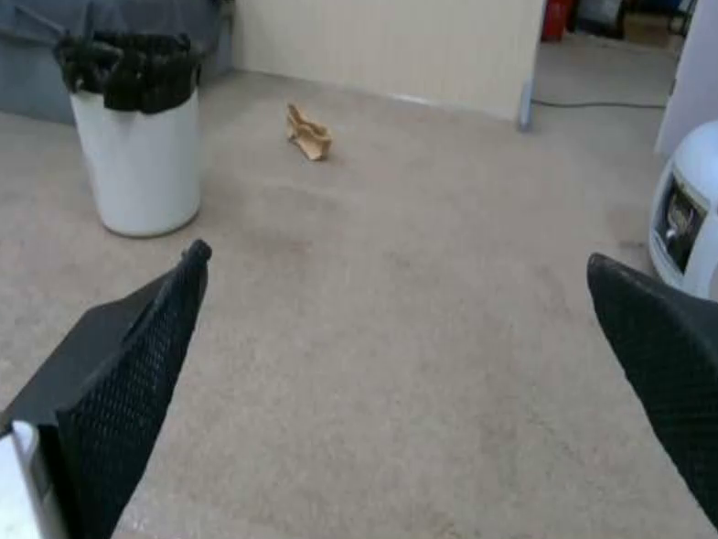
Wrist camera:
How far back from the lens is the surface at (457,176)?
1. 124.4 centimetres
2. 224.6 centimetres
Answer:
1
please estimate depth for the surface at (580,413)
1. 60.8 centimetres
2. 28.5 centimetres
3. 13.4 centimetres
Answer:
1
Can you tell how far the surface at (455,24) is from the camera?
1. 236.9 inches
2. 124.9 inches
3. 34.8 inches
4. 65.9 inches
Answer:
4
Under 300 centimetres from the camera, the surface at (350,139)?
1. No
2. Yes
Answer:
2
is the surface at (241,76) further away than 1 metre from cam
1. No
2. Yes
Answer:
2
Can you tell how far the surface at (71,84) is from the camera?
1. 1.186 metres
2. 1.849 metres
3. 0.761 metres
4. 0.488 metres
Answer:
3
